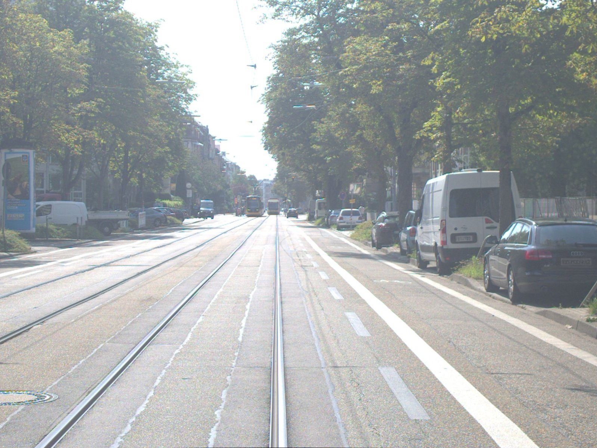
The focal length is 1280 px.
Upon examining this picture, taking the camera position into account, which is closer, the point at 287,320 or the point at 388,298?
the point at 287,320

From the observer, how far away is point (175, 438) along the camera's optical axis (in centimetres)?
833

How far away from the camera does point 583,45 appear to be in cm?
2589

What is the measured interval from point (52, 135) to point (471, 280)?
32862 millimetres

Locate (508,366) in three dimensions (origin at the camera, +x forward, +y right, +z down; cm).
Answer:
(1261, 206, 139)

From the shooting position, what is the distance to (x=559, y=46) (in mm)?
26080

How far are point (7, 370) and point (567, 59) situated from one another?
17228 mm

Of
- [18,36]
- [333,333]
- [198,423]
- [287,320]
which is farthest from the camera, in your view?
[18,36]

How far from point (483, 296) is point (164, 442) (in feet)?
51.4

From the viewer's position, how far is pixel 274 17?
161 ft

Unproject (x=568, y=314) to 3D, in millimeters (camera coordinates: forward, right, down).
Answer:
(18182, 3821, 1279)

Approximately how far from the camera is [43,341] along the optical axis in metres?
14.0

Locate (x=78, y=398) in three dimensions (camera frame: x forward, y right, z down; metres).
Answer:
(10.03, -1.73, 1.36)

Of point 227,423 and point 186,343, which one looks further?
point 186,343

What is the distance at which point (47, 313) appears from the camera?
1764cm

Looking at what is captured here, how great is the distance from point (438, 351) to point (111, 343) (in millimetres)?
3518

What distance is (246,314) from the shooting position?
17743 mm

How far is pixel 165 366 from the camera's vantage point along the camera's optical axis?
1200 centimetres

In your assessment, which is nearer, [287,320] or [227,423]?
[227,423]

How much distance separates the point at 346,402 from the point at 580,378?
3.05 metres

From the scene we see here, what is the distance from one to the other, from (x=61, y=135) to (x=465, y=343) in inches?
1675

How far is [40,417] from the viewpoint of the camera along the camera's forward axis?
29.5 feet

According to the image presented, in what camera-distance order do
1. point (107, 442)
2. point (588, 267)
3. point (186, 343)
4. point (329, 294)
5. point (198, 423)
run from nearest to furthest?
point (107, 442) → point (198, 423) → point (186, 343) → point (588, 267) → point (329, 294)
